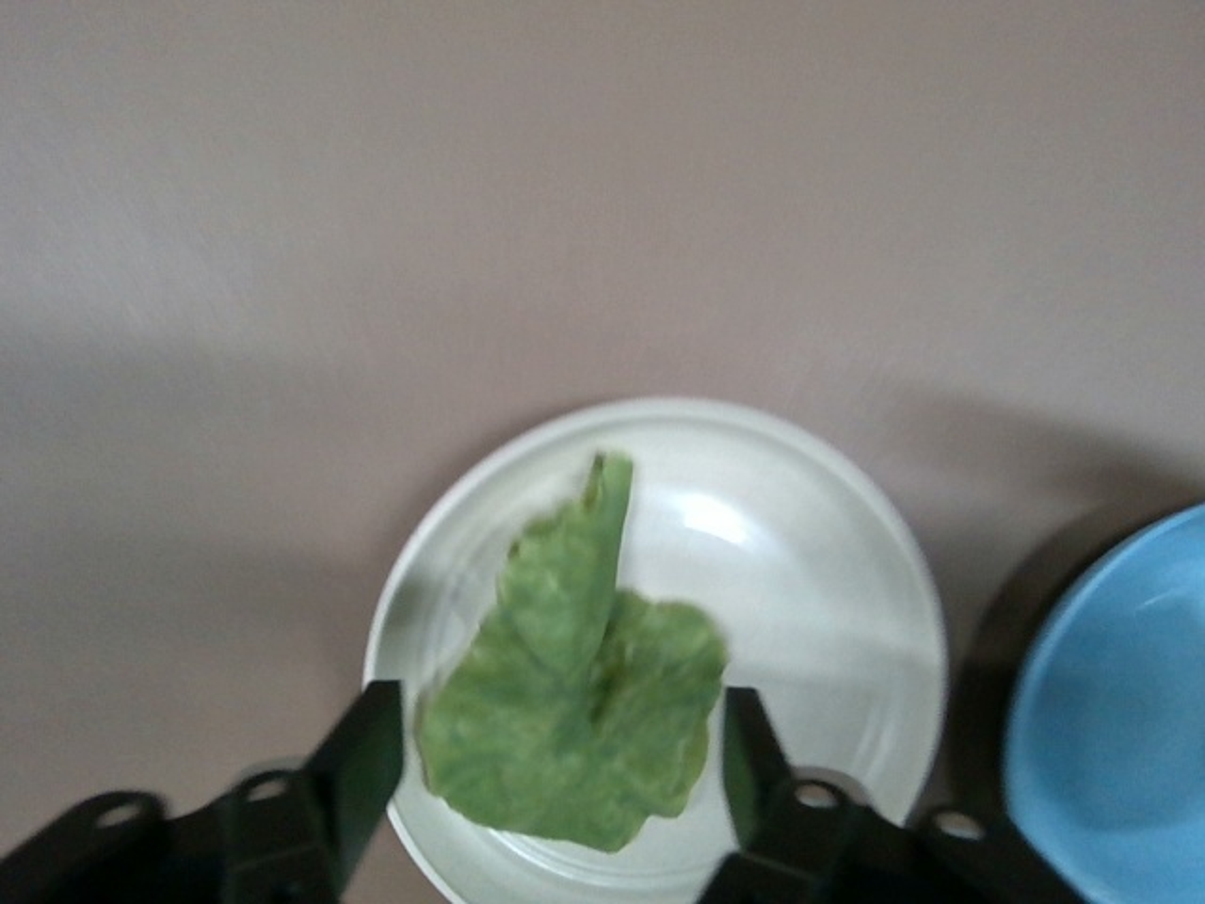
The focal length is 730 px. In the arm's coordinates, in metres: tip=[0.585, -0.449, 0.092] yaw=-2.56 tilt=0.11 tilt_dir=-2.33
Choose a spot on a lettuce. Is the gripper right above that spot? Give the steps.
Lettuce: pixel (575, 705)
Going straight down, the gripper lands at: (552, 629)
Offset right in the picture ≈ 0.007 m
Offset up in the picture ≈ -0.027 m
Picture right, in the arm's axes = (cos(yaw), sin(yaw)) = (cos(-2.56), sin(-2.56)) = (-0.836, -0.549)
Picture up, in the arm's axes = (-sin(yaw), cos(yaw)) = (0.549, -0.836)
Move = offset right * picture right + offset up * picture up = 0.007 * (-0.836, -0.549) + (-0.027) * (0.549, -0.836) = (-0.021, 0.019) m
Target = tip + move = (0.585, -0.449) + (-0.021, 0.019) = (0.564, -0.430) m
Distance to move = sqrt((-0.021)^2 + 0.019^2) = 0.028 m
Lined up (within 0.02 m)? 0.028 >= 0.02, so no
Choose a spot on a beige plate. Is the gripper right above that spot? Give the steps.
Beige plate: pixel (831, 564)
Going straight down, the gripper lands at: (552, 629)
Offset right in the picture ≈ 0.101 m
Offset up in the picture ≈ 0.017 m
Picture right, in the arm's axes = (cos(yaw), sin(yaw)) = (cos(-2.56), sin(-2.56)) = (-0.836, -0.549)
Picture up, in the arm's axes = (-sin(yaw), cos(yaw)) = (0.549, -0.836)
Move = offset right * picture right + offset up * picture up = 0.101 * (-0.836, -0.549) + 0.017 * (0.549, -0.836) = (-0.075, -0.070) m
Target = tip + move = (0.585, -0.449) + (-0.075, -0.070) = (0.510, -0.519) m
Distance to move = sqrt((-0.075)^2 + (-0.070)^2) = 0.103 m
Lined up (within 0.02 m)? 0.103 >= 0.02, so no
